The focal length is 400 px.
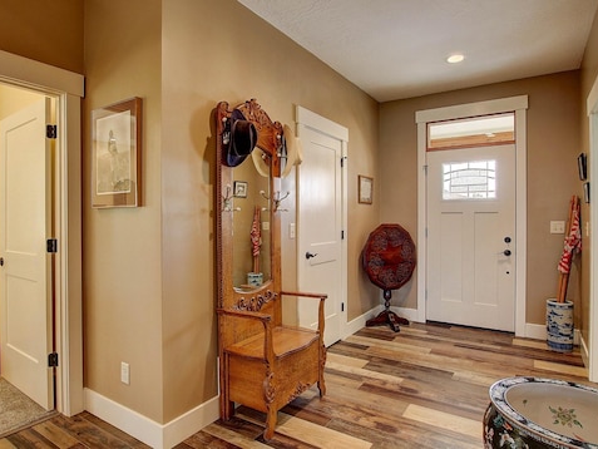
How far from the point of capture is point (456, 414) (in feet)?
8.44

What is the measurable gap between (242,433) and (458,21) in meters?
3.20

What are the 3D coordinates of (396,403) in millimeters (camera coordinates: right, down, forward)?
(641, 1185, 2704)

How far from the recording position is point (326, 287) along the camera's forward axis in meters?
3.82

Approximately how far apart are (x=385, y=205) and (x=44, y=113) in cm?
379

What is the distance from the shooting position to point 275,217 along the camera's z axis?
295 centimetres

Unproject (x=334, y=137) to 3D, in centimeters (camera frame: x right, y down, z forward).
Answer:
(33, -85, 392)

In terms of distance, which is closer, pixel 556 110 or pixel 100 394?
pixel 100 394

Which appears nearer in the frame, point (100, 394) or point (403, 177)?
point (100, 394)

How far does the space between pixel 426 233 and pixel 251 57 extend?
3019 millimetres

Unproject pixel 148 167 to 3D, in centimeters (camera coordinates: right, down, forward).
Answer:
(-83, -31, 216)

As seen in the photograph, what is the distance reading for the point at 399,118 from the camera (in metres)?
4.97

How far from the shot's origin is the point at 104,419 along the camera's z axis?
2361mm

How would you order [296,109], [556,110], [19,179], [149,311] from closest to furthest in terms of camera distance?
1. [149,311]
2. [19,179]
3. [296,109]
4. [556,110]

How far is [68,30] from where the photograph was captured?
94.2 inches

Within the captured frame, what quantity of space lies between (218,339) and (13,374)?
1.68m

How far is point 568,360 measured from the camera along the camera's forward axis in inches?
144

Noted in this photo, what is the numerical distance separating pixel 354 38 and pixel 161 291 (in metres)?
2.51

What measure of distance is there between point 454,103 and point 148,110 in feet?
12.1

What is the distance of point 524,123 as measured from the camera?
4341 mm

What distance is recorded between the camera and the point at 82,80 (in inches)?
97.0

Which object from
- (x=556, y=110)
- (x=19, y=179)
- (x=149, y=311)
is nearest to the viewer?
(x=149, y=311)
